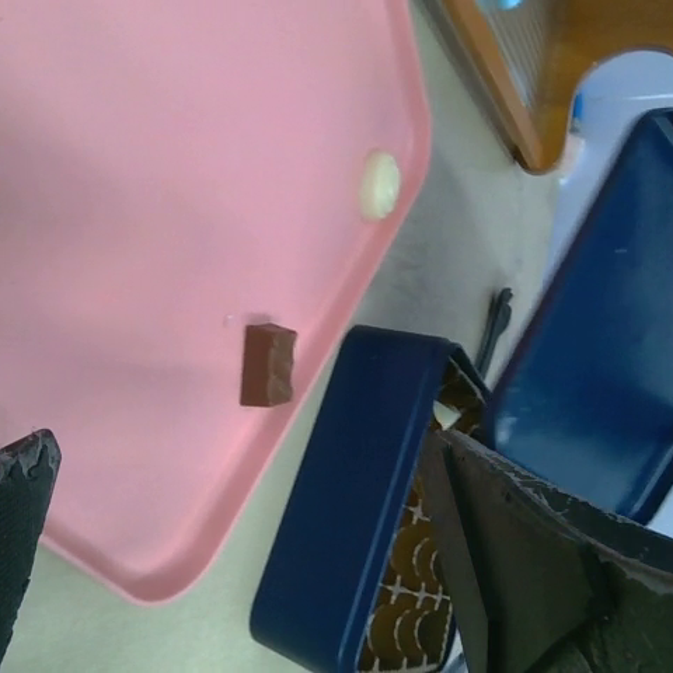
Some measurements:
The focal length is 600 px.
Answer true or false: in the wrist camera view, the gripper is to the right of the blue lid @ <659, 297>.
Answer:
False
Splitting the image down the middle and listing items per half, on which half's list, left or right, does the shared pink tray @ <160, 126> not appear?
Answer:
Right
